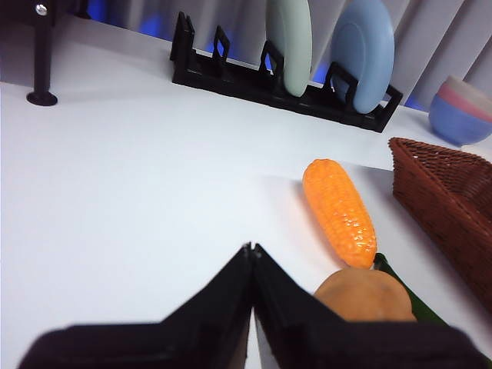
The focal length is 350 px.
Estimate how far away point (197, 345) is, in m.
0.053
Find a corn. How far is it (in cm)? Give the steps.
Position in the image: (340, 210)
Opposite edges: (319, 226), (363, 202)
Apparent span = √((363 − 319)² + (226 − 202)²) = 50 px
Real span ≈ 4.7 cm
Depth = focal length × real span / apparent span = 350 × 4.7 / 50 = 32.9 cm
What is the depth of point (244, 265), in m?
0.109
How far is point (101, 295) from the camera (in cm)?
22.1
